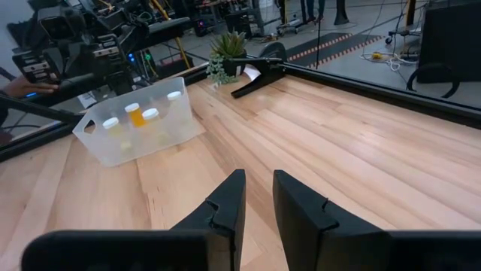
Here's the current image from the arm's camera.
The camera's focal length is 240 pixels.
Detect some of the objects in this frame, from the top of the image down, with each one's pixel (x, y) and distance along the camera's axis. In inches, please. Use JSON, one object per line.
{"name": "green succulent plant", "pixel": [228, 45], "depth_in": 24.8}
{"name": "black plant pot", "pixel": [231, 68], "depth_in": 25.3}
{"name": "green succulent plant", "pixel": [216, 71], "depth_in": 26.1}
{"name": "bottle with white cap", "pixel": [173, 98], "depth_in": 18.1}
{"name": "bottle with white cap", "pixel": [152, 117], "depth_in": 16.4}
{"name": "translucent plastic bin", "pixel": [176, 126], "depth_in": 16.9}
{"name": "bottle with white cap", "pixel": [112, 126], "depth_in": 16.5}

